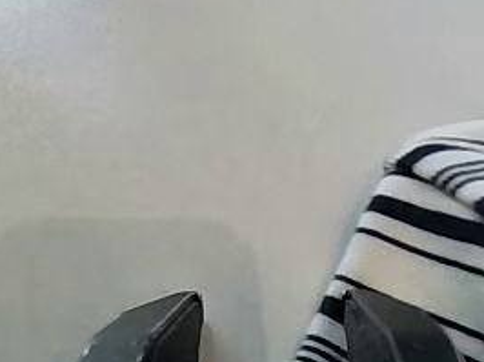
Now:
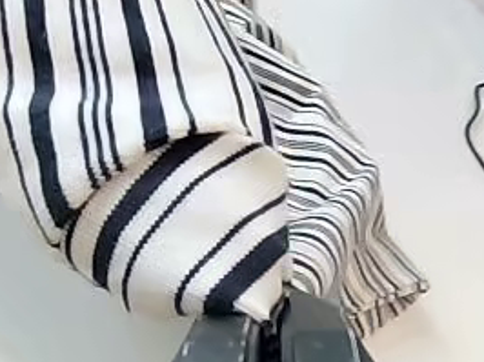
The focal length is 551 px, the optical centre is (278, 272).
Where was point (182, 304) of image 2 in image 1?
moved
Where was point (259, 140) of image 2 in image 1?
moved
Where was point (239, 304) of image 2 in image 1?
moved
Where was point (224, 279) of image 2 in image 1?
moved
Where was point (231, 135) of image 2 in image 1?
moved
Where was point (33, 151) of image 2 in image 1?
moved
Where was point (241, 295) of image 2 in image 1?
moved
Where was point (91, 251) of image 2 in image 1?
moved
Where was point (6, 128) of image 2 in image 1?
moved
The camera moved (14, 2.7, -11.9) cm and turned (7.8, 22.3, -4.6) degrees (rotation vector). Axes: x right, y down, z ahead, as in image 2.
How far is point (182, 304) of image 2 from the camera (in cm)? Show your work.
Match in image 1: it moved, so can't triangulate
Estimated depth ≈ 9.3 cm
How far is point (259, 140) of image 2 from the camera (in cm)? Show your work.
Match in image 1: it moved, so can't triangulate
Estimated depth ≈ 10.9 cm
